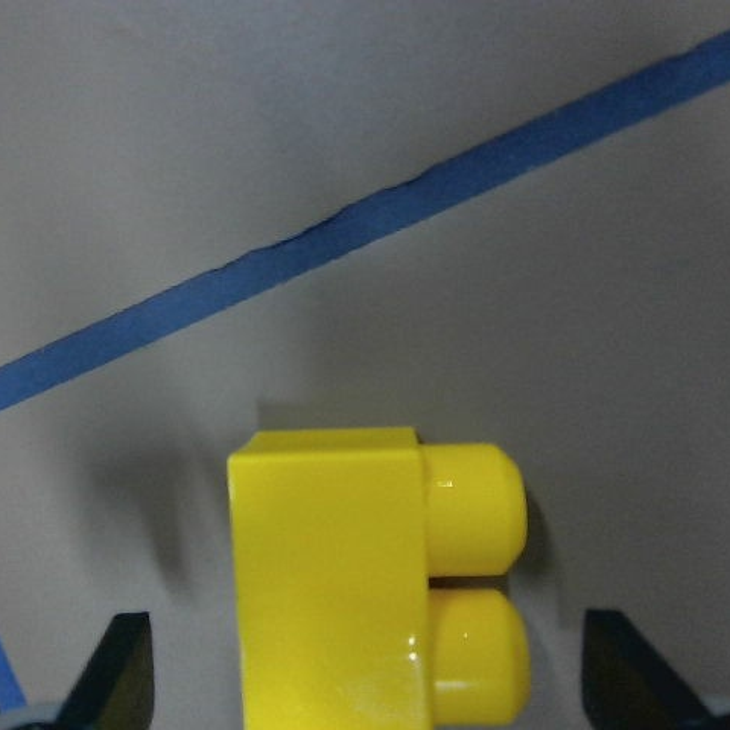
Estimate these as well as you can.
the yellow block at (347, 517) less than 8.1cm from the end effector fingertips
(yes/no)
yes

